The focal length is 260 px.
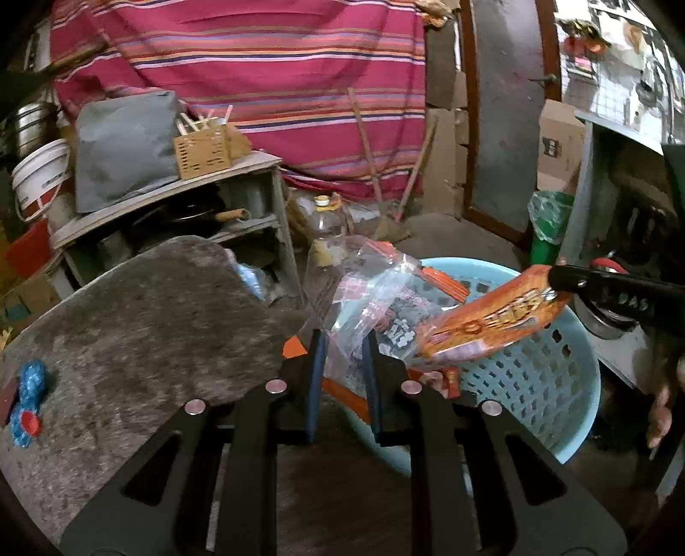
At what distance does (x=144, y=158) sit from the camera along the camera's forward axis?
55.5 centimetres

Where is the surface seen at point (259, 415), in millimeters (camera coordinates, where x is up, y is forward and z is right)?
(-39, 62, -22)

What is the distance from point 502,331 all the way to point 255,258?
973mm

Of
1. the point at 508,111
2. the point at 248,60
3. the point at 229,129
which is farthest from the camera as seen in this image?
the point at 508,111

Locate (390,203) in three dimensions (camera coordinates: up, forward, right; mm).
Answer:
(398, 1462, 274)

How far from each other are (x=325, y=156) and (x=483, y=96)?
3.192 ft

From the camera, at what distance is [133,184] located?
58.6 centimetres

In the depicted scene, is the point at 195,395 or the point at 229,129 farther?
the point at 229,129

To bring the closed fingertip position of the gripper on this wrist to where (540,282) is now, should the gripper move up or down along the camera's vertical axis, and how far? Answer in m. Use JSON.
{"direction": "up", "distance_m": 0.027}

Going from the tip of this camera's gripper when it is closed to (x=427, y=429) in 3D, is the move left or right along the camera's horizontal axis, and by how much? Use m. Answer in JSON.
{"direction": "right", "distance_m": 0.022}

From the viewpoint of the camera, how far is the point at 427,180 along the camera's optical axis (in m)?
1.536

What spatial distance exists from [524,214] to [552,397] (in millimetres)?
1359

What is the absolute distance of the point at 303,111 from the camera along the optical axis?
1.002 m

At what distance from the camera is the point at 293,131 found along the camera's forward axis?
3.365 ft

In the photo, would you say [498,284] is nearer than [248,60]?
Yes

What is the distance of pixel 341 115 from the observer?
1.100m

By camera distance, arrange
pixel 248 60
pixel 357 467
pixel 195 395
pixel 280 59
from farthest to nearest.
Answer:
pixel 280 59
pixel 248 60
pixel 195 395
pixel 357 467

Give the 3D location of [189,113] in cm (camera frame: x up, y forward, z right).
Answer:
(61.4, 75.5, -59.0)

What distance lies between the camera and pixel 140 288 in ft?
0.949

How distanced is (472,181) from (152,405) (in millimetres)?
1691

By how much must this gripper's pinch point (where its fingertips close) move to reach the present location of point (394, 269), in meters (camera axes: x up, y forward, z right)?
(0.037, 0.015, 0.029)

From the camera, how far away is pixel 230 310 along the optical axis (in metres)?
0.248

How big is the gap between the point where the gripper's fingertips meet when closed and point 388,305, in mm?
32

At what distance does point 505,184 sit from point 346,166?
903mm

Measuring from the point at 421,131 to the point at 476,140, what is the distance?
0.328m

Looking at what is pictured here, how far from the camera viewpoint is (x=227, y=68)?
73.2cm

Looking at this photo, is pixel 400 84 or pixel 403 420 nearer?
pixel 403 420
